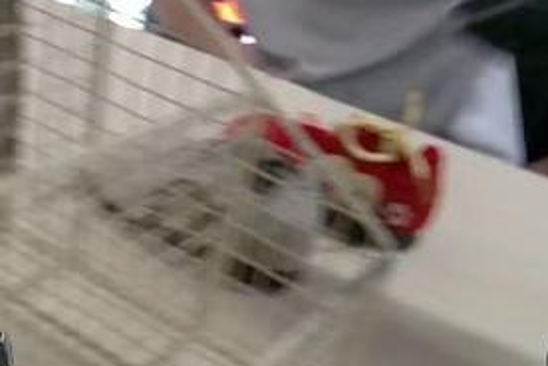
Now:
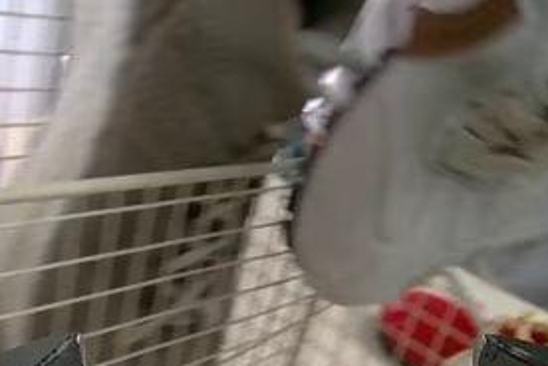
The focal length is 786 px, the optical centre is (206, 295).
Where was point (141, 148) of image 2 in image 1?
out of view
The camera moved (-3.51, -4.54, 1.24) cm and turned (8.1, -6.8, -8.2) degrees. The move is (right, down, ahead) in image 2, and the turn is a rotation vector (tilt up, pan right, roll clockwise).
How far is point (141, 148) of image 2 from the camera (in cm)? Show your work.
In image 1: out of view, so can't triangulate
Depth by eye ≈ 23.6 cm
